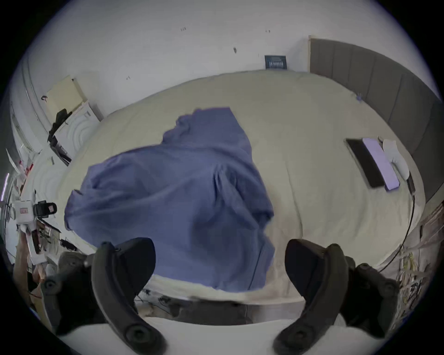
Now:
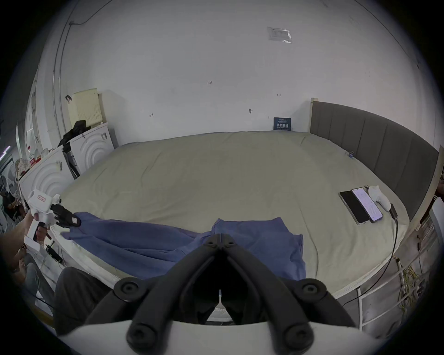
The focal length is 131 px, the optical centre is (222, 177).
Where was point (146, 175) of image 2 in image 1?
[118, 141]
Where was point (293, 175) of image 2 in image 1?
[280, 114]
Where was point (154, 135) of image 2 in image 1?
[134, 97]
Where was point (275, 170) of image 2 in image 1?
[256, 108]
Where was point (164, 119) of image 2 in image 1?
[141, 78]
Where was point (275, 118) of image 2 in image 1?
[266, 56]
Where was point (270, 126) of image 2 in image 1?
[261, 64]
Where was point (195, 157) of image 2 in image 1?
[166, 108]
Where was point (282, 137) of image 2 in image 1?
[274, 75]
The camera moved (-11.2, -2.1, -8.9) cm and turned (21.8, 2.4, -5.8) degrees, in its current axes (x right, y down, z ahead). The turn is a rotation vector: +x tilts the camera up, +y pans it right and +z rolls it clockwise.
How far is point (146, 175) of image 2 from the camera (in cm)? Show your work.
In image 1: (118, 141)
Lens distortion: too large to triangulate
Estimated depth: about 54.5 cm
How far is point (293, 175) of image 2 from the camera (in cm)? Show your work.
In image 1: (280, 114)
Lens distortion: too large to triangulate
Estimated depth: about 45.5 cm
